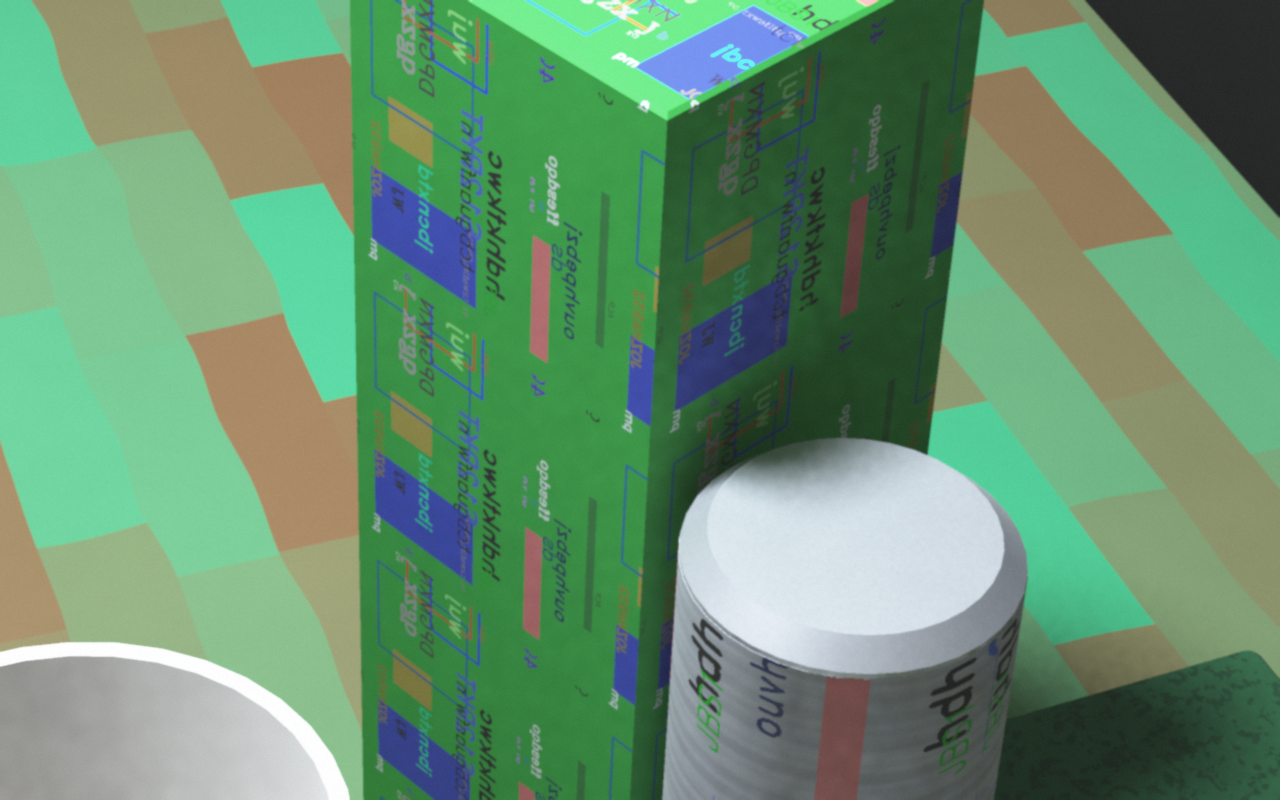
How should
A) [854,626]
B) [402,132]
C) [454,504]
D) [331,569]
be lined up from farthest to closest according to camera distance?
[331,569]
[454,504]
[402,132]
[854,626]

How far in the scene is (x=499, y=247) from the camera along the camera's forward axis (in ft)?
1.693

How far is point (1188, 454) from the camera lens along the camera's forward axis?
2.394 feet

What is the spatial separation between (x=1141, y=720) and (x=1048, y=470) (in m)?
0.110

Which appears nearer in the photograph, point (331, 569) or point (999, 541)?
point (999, 541)

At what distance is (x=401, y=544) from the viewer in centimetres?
57.7

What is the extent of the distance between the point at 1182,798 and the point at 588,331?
0.168 metres

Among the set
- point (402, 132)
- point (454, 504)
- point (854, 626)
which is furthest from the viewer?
point (454, 504)

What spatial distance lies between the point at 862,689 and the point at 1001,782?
0.131 meters

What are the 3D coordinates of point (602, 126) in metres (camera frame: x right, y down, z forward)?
(-0.005, -0.040, 0.483)

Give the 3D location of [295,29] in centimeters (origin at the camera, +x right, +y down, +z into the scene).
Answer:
(-8.8, -9.5, 84.8)

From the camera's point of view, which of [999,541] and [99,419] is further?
[99,419]

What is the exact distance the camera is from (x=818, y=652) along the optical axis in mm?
484

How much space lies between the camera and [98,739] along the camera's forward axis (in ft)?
1.783

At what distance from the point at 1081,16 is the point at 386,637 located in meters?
0.347

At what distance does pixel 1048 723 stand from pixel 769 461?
132 mm

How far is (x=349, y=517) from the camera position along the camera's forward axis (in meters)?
0.702

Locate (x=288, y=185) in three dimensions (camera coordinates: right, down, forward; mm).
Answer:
(-84, -51, 795)

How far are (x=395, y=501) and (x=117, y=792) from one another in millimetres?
69

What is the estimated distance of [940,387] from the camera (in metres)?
0.745

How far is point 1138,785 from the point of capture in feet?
2.000

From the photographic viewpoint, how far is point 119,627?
673 mm

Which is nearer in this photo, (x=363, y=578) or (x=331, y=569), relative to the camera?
(x=363, y=578)
